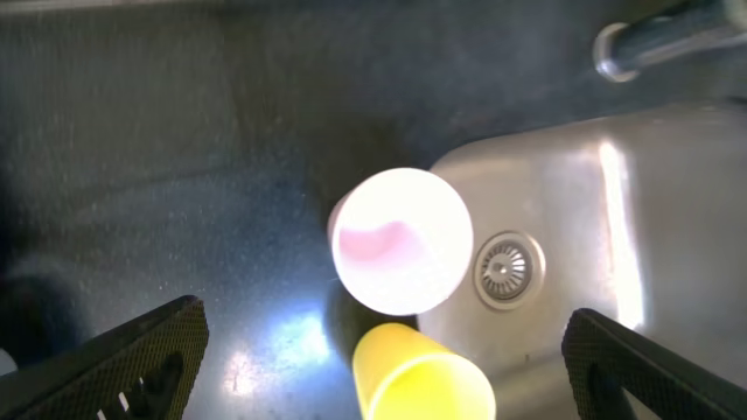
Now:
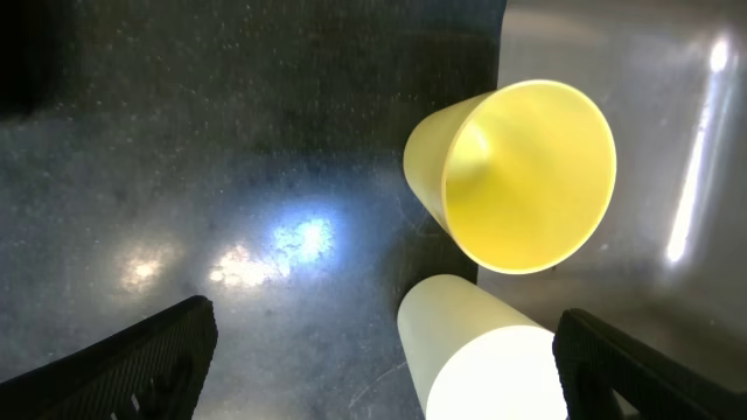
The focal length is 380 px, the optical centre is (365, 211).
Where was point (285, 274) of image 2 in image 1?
out of view
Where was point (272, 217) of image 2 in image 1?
out of view
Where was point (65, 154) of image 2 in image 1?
out of view
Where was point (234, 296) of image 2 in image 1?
out of view
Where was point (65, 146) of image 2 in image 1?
out of view
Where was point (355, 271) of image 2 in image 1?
out of view
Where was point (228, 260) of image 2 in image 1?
out of view
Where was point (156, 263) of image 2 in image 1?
out of view
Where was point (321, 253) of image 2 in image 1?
out of view
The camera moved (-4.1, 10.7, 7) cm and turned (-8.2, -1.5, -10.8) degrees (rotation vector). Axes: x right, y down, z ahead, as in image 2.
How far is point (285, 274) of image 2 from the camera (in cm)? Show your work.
Match in image 1: out of view, so can't triangulate
Estimated depth ≈ 22.1 cm
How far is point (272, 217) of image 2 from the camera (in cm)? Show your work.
Match in image 1: out of view, so can't triangulate
Estimated depth ≈ 21.3 cm
